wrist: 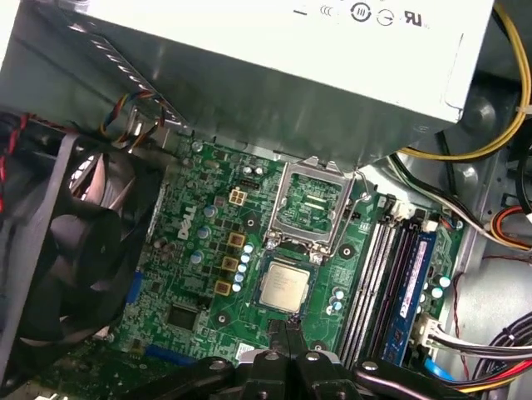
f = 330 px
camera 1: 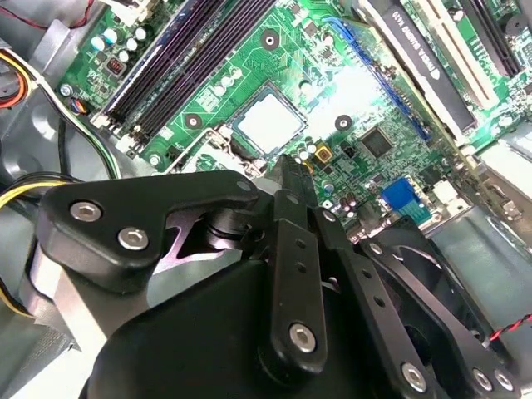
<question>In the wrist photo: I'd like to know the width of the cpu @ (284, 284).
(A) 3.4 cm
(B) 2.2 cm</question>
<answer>A</answer>
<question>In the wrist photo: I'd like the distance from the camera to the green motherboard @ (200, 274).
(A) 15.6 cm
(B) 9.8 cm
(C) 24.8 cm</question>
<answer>C</answer>
